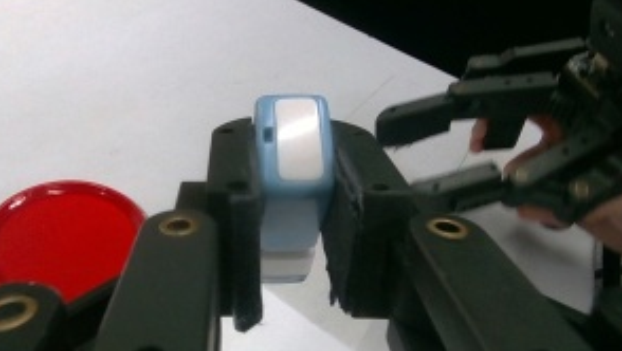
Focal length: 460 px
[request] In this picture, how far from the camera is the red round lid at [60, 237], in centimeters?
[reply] 19.8 cm
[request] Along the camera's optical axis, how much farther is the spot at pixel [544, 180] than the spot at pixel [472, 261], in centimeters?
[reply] 13.8 cm
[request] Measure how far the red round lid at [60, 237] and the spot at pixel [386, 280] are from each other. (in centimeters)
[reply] 16.9 cm
